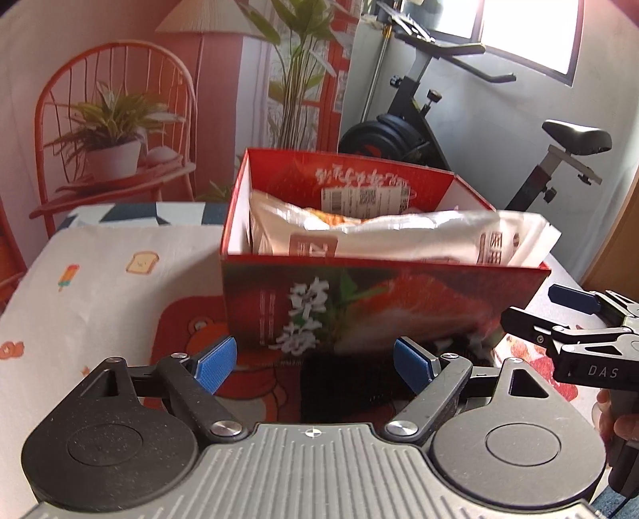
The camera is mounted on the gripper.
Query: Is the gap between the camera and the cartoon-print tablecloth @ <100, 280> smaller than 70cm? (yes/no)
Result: Yes
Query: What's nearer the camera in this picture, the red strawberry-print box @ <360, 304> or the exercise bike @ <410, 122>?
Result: The red strawberry-print box
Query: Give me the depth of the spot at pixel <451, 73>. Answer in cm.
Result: 101.2cm
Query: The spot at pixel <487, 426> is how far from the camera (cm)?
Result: 5.5cm
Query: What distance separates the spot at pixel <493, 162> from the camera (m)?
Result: 1.022m
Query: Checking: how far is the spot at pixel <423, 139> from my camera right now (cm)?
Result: 99.0cm
